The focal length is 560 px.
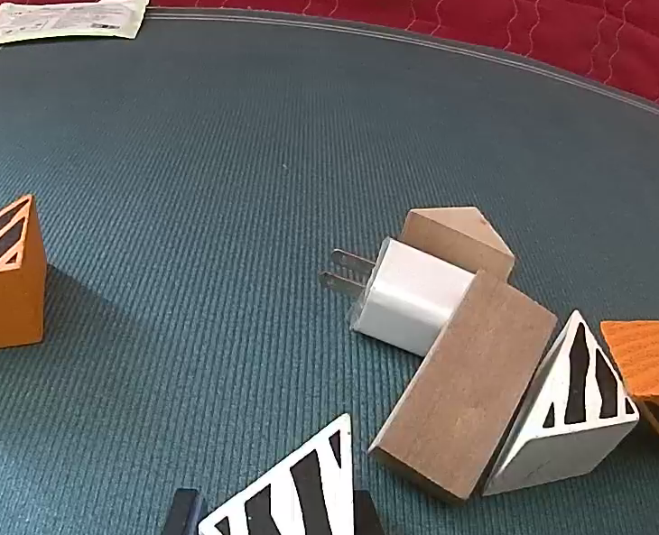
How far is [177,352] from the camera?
15.8 centimetres

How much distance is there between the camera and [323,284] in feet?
0.63

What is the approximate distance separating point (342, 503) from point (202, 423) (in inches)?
2.17

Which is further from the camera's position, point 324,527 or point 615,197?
point 615,197

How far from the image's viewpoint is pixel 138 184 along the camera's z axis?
0.22m

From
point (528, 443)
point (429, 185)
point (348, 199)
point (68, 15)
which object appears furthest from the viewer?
point (68, 15)

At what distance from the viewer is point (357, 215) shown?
0.752 ft

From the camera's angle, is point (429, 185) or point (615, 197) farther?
point (615, 197)

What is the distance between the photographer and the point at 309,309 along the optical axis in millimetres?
181

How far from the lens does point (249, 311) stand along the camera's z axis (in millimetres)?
176

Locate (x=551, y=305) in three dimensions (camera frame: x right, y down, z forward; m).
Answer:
(0.088, 0.013, 0.208)

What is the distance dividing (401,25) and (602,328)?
0.43 m

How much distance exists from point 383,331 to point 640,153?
0.33 m

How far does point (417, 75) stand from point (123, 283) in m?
0.29

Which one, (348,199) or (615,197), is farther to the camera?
(615,197)

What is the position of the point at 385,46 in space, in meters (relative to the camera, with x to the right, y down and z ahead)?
(0.048, -0.185, 0.436)

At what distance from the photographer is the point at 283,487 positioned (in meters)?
0.10

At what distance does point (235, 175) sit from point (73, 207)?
0.233 ft

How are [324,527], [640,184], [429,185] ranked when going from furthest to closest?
[640,184]
[429,185]
[324,527]

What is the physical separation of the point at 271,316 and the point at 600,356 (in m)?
0.10

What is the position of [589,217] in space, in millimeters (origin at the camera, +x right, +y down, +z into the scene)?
(138, -30, 274)

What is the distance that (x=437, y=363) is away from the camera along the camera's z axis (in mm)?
138

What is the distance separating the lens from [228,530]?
3.70 inches
